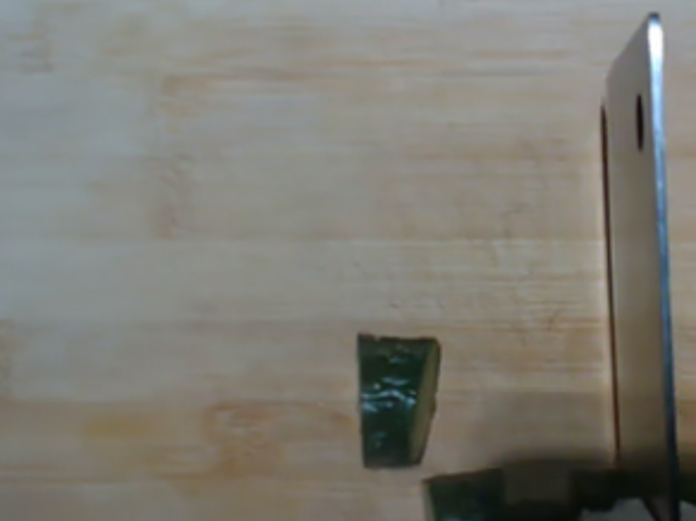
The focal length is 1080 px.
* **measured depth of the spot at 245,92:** 0.270 m.
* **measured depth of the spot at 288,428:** 0.268 m.
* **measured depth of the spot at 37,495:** 0.276 m.
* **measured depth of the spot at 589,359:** 0.259 m.
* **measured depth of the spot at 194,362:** 0.271 m.
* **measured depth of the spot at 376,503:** 0.266 m.
